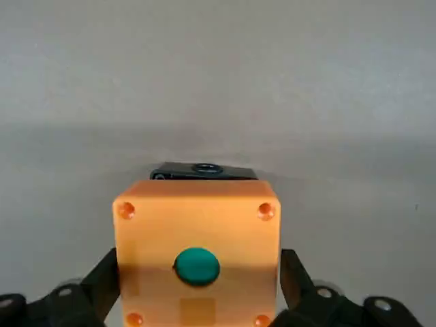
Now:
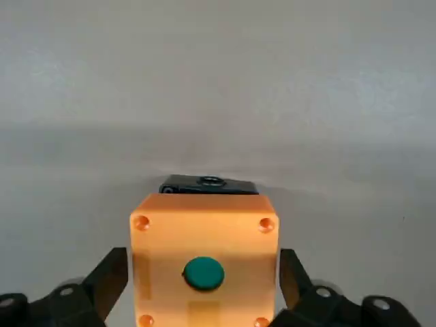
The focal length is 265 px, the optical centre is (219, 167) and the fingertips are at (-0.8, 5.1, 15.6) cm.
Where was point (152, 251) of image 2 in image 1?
[138, 241]
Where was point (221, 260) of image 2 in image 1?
[215, 251]
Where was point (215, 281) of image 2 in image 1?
[210, 275]
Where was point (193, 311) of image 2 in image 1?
[185, 309]
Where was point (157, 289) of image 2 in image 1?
[145, 284]
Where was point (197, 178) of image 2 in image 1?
[192, 165]
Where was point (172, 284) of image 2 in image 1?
[162, 278]
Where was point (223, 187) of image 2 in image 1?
[220, 174]
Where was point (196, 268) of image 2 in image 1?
[189, 260]
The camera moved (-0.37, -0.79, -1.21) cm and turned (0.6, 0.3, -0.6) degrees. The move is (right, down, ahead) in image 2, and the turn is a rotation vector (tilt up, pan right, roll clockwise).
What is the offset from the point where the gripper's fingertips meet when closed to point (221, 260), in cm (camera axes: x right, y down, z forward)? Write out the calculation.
Same point in image 1: (215, 251)
Lens distortion: small
With the camera's turn undone = (215, 251) rotated by (-0.6, -0.3, 0.6) degrees = (213, 254)
Disparity in x = 213 - 221 = -8 px, too small to triangulate
Estimated depth ≈ 13.7 cm
Right of the camera = (x - centre x) * depth / focal length = (221 - 219) * 13.7 / 265 = 0.1 cm
Down from the camera = (y - centre y) * depth / focal length = (260 - 167) * 13.7 / 265 = 4.8 cm
From the fingertips = (right, down, depth) - fingertips = (0.1, 4.8, 13.7) - (-0.8, 5.1, 15.6) = (0.9, -0.3, -1.9) cm
Between the fingers? yes
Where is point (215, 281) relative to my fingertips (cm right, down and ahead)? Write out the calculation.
Same point in image 1: (210, 275)
Lens distortion: small
With the camera's turn undone = (210, 275) rotated by (-0.6, -0.3, 0.6) degrees = (207, 278)
Disparity in x = 207 - 215 = -8 px, too small to triangulate
Estimated depth ≈ 13.8 cm
Right of the camera = (x - centre x) * depth / focal length = (215 - 219) * 13.8 / 265 = -0.2 cm
Down from the camera = (y - centre y) * depth / focal length = (281 - 167) * 13.8 / 265 = 5.9 cm
From the fingertips = (right, down, depth) - fingertips = (-0.2, 5.9, 13.8) - (-0.8, 5.1, 15.6) = (0.6, 0.8, -1.8) cm
Between the fingers? yes
